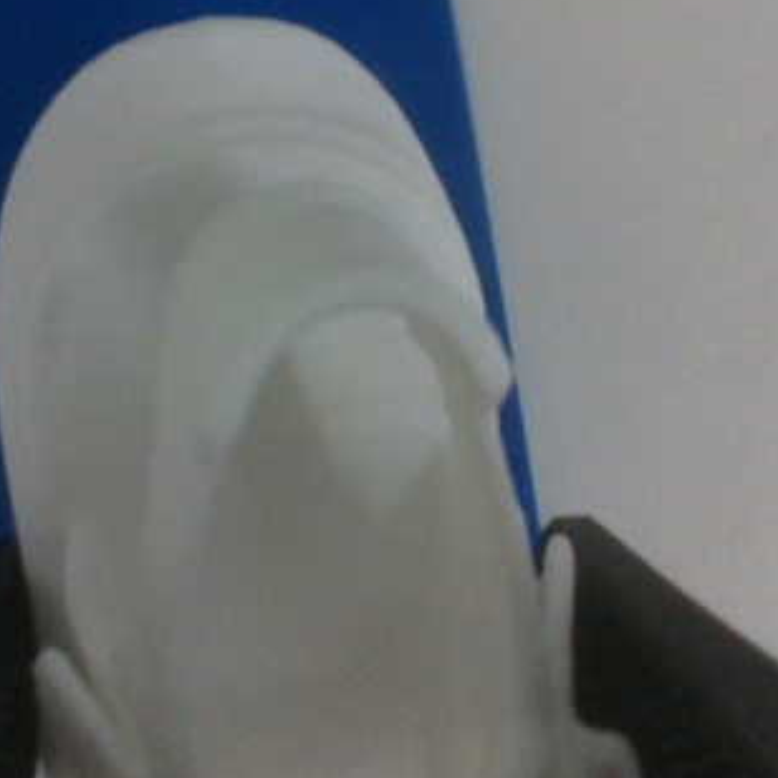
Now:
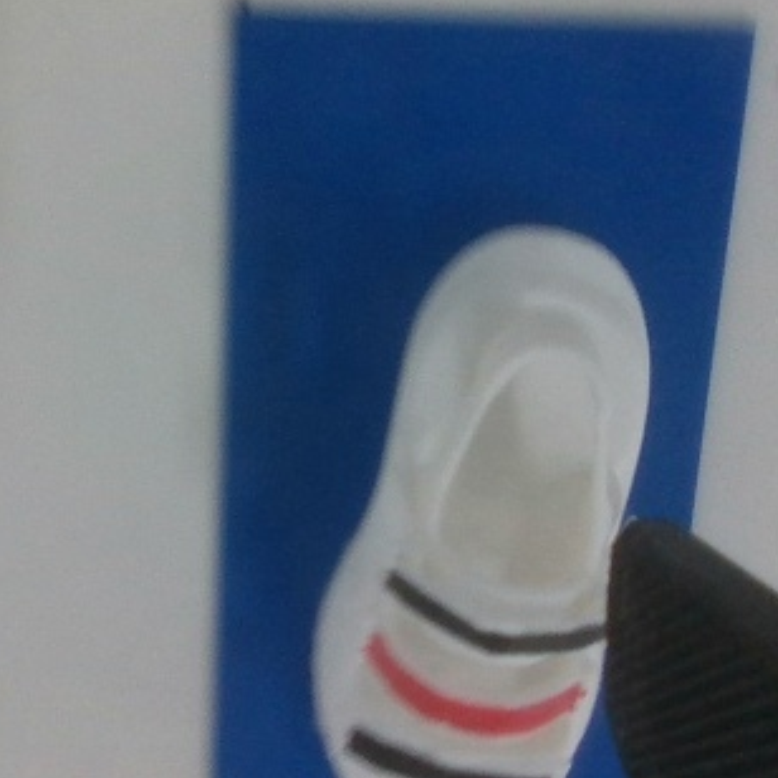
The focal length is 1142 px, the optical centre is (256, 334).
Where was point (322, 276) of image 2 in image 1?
out of view
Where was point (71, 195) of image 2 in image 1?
out of view
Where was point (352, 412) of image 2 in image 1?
out of view
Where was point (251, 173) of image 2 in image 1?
out of view
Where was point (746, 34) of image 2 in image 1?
out of view
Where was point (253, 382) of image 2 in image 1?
out of view
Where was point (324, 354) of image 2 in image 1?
out of view
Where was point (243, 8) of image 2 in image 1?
out of view
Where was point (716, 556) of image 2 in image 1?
on the gripper
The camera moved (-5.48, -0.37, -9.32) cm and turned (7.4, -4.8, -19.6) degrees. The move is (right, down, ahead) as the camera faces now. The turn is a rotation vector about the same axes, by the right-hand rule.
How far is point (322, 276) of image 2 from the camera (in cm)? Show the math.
Match in image 1: out of view, so can't triangulate
Depth ≈ 25.2 cm
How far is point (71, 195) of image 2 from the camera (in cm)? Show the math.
Match in image 1: out of view, so can't triangulate
Depth ≈ 26.0 cm
